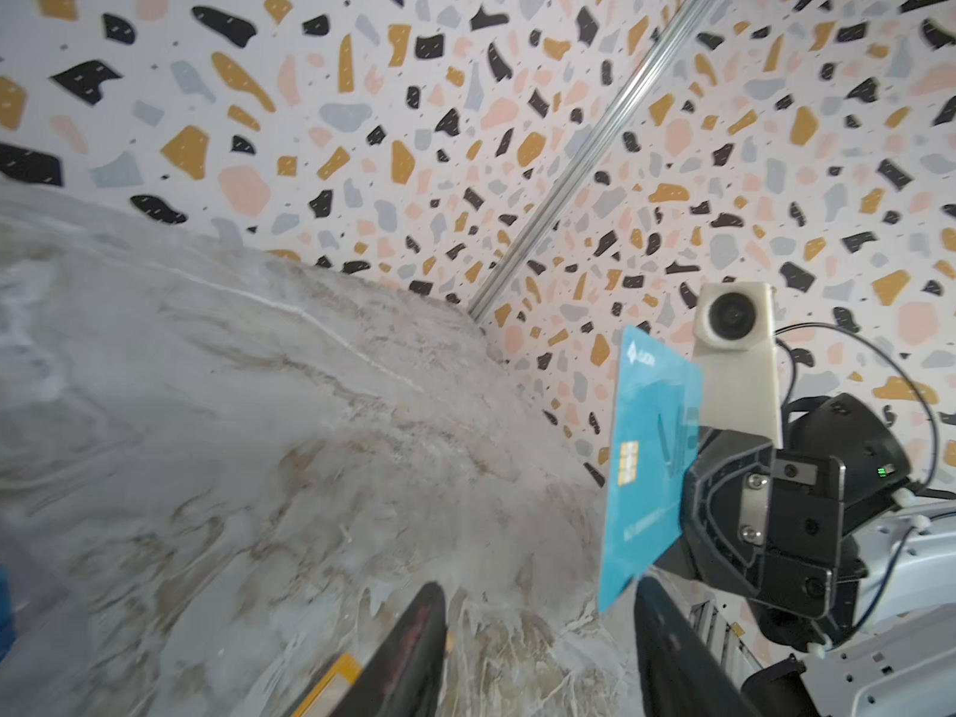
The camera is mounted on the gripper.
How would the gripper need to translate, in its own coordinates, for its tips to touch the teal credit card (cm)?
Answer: Right 2.4 cm, then up 3.1 cm, then forward 1.7 cm.
